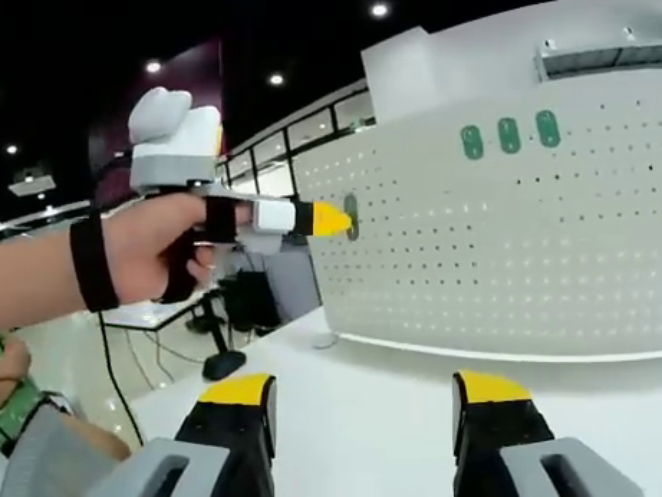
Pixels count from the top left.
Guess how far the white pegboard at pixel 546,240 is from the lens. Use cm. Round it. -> 31 centimeters
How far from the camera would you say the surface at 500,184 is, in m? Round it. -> 0.33 meters
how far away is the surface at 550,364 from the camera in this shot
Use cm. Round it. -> 32 centimeters
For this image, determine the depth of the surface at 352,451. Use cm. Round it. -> 29 centimeters
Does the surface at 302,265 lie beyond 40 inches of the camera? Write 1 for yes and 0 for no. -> 1
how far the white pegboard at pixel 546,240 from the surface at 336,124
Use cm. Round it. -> 402 centimeters
